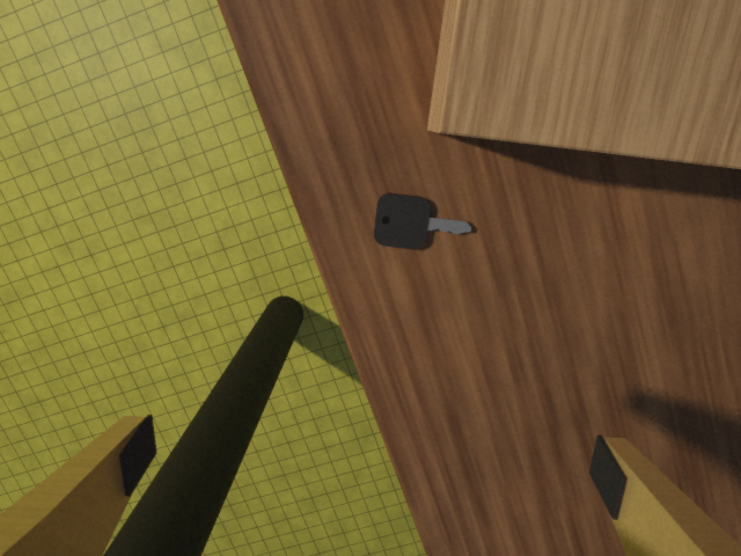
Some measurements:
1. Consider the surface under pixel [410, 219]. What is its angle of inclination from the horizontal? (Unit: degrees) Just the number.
0
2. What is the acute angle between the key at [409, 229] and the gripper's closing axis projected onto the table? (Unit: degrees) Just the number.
4
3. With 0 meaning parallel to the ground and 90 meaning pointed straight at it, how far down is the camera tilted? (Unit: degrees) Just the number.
74
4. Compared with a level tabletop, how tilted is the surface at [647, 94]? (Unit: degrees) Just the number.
0
